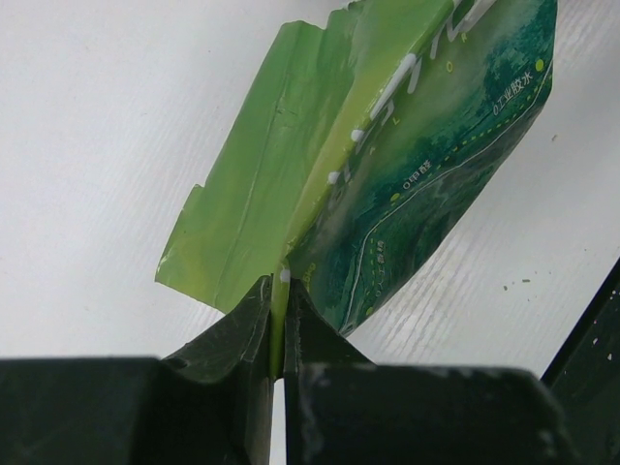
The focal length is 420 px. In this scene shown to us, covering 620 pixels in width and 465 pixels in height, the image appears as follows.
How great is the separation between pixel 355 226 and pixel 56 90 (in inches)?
10.90

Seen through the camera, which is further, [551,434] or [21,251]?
[21,251]

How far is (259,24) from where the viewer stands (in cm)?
30.2

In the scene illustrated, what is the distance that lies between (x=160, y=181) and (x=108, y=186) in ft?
0.13

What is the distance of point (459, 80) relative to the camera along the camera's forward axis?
15.8cm

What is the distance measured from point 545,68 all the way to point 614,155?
6.22 inches

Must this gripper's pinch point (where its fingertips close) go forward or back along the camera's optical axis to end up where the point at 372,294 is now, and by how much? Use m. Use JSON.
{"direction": "forward", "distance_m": 0.044}

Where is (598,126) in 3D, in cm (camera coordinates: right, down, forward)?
(19.8, -7.3, 29.2)

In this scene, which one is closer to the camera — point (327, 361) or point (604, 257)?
point (327, 361)

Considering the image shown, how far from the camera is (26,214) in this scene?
31.7cm

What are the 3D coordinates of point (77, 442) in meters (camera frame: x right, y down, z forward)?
(-0.017, 0.015, 0.029)

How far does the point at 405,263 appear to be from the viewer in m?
0.21

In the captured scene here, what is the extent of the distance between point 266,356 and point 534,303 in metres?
0.26

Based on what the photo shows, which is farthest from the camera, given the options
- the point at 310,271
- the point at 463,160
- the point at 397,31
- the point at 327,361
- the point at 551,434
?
the point at 463,160

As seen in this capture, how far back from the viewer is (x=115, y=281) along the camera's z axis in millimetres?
315

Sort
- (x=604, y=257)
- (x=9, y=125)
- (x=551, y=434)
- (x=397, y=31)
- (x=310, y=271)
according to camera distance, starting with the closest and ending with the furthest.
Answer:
1. (x=551, y=434)
2. (x=397, y=31)
3. (x=310, y=271)
4. (x=604, y=257)
5. (x=9, y=125)

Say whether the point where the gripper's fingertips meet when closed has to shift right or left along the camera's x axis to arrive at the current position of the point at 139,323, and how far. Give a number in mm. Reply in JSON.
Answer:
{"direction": "left", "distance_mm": 122}

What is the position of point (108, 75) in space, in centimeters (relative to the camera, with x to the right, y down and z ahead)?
(-15.2, -11.8, 31.0)

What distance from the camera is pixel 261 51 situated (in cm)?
30.2

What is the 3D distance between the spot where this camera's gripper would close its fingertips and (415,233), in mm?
85

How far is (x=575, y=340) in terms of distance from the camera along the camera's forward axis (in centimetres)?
29.9

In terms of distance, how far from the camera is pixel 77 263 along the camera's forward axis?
31.7cm

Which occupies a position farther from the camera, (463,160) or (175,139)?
(175,139)

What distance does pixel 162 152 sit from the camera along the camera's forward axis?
31.0 centimetres

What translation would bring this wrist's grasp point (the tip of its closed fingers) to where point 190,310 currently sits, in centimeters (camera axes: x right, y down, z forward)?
(-8.1, 4.0, 16.4)

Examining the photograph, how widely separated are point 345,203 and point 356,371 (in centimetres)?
11.9

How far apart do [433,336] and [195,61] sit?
0.868 ft
